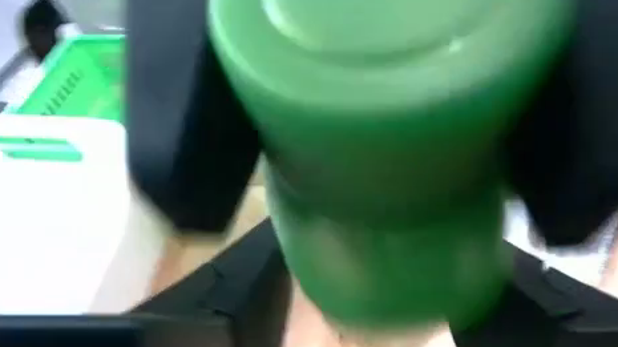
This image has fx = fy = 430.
The range from the camera to the surface at (388, 242) is 60 mm.
Measured from the camera, the surface at (69, 149) is 240 mm away.
The surface at (96, 97) sits 337 mm from the camera.
The surface at (47, 32) sits 397 mm from the camera.
